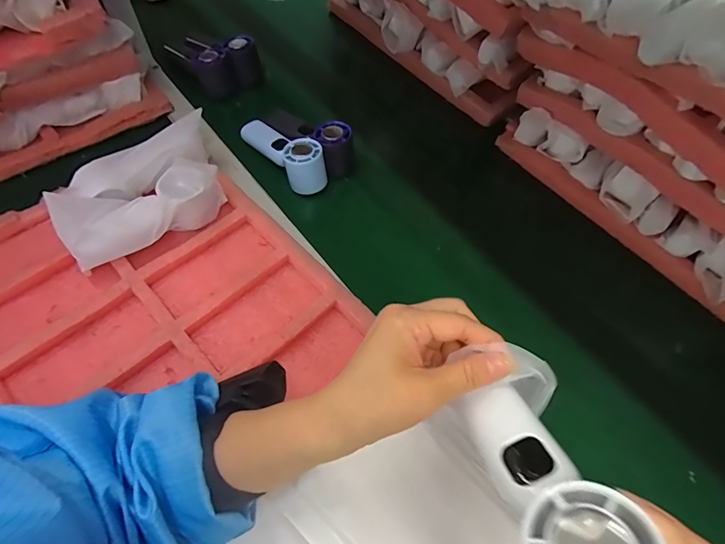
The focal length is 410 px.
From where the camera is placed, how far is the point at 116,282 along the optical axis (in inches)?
17.90

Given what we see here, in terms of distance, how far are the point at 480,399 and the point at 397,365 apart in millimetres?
60

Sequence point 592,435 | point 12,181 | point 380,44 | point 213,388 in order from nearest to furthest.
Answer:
1. point 213,388
2. point 592,435
3. point 12,181
4. point 380,44

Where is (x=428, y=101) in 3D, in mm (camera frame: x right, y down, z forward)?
(126, -327, 775)

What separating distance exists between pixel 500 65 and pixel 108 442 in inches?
25.68

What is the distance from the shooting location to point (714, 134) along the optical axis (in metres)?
0.418

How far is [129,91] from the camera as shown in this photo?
1.995ft

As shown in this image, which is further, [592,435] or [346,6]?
[346,6]

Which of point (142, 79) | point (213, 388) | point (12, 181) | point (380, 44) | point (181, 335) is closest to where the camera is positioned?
point (213, 388)

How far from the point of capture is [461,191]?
73.5 cm

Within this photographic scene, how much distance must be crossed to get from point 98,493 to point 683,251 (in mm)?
646

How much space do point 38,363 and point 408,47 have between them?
696mm

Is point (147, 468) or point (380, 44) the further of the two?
point (380, 44)

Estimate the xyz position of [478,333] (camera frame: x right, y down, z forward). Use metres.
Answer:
(0.072, 0.038, 0.252)

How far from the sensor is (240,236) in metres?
0.510

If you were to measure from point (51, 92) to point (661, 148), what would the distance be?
808 mm

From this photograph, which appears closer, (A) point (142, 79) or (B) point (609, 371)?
(B) point (609, 371)

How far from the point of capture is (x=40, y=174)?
1.863 ft

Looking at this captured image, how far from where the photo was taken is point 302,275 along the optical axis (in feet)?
1.578

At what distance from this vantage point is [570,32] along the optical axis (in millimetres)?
481

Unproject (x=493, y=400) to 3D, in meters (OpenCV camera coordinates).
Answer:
(0.080, 0.078, 0.247)

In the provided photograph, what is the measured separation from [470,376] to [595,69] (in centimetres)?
45.0

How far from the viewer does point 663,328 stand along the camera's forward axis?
504 mm
